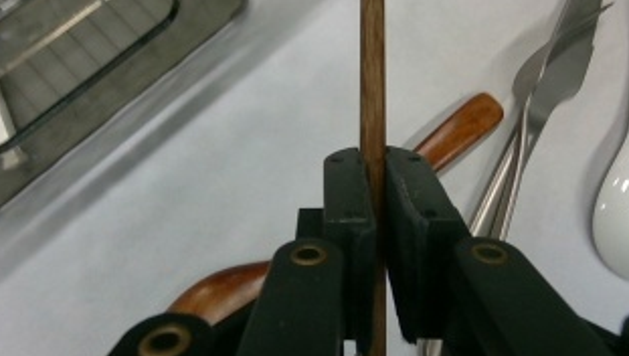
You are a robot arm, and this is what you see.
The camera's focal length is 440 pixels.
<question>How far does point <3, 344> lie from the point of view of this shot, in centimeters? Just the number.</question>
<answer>17.0</answer>
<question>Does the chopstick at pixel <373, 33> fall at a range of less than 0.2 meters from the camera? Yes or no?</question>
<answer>Yes.</answer>
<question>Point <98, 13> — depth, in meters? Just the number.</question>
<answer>0.195</answer>
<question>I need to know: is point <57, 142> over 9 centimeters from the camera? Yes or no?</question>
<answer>Yes.</answer>
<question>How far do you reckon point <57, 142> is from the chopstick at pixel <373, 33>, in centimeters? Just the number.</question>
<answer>13.9</answer>
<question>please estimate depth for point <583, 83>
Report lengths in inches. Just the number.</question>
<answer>7.8</answer>
